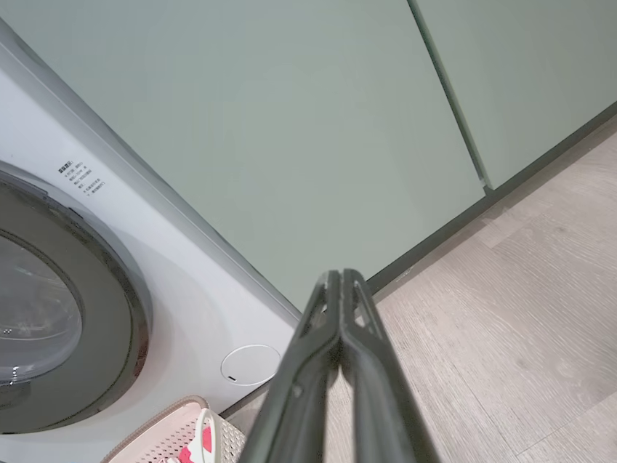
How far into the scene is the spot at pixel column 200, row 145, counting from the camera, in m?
0.515 m
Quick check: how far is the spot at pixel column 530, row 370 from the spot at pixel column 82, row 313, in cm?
66.3 cm
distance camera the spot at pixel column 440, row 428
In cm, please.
48.9 cm
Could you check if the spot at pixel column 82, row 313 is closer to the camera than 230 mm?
nope
